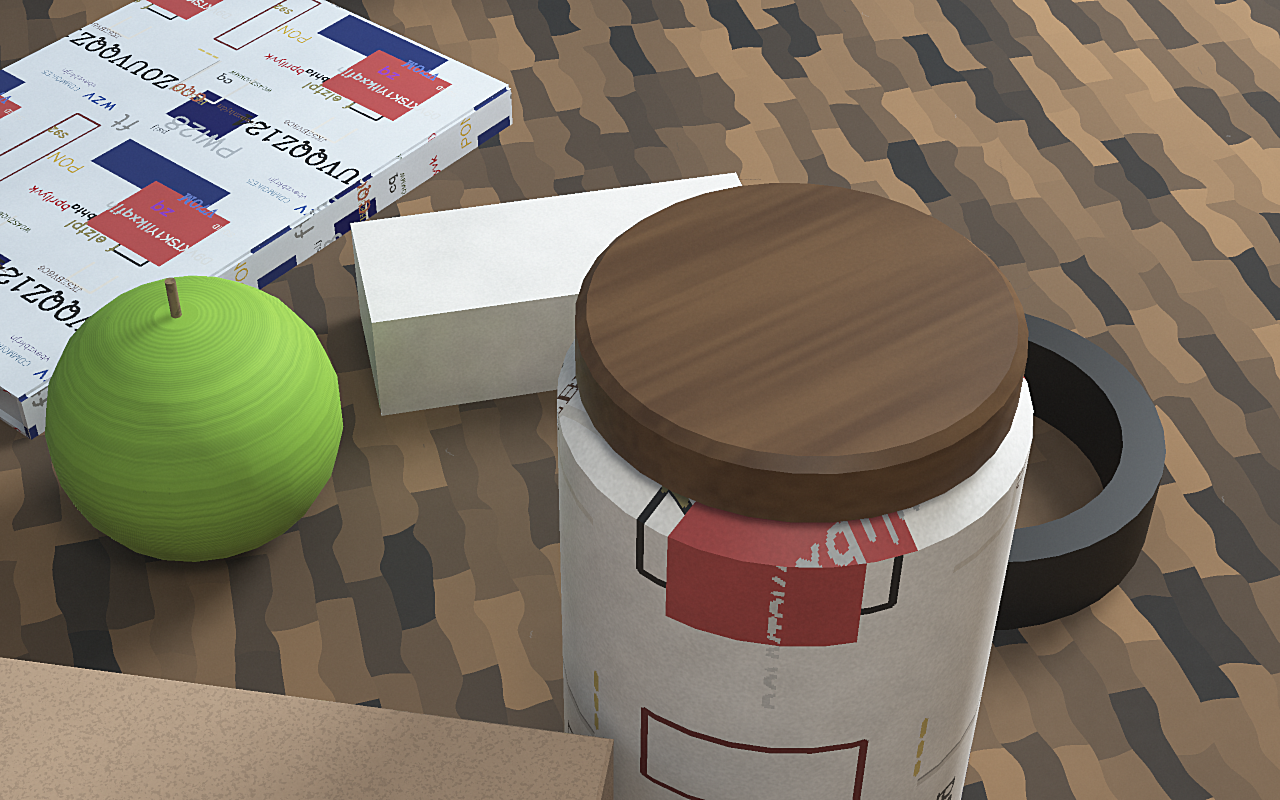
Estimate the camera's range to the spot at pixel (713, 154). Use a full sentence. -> The distance from the camera to the spot at pixel (713, 154) is 24.5 inches.
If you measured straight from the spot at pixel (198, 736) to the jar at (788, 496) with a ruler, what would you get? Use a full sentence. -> The segment joining the spot at pixel (198, 736) and the jar at (788, 496) has a length of 5.1 inches.
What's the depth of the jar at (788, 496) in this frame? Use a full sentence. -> The z-distance from the camera to the jar at (788, 496) is 12.4 inches.
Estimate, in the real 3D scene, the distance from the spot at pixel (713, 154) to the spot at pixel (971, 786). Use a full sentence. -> In the real scene, the spot at pixel (713, 154) and the spot at pixel (971, 786) are separated by 9.9 inches, point to point.
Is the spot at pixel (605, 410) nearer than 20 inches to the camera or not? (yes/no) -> Yes
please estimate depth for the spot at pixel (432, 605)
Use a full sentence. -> In this image, the depth of the spot at pixel (432, 605) is roughly 18.8 inches.
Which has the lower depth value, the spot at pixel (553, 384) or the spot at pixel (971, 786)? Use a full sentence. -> Between the spot at pixel (553, 384) and the spot at pixel (971, 786), the one closer to the camera is the spot at pixel (971, 786).
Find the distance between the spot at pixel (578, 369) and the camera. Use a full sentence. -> Along the camera's viewing axis, the spot at pixel (578, 369) is 13.3 inches out.
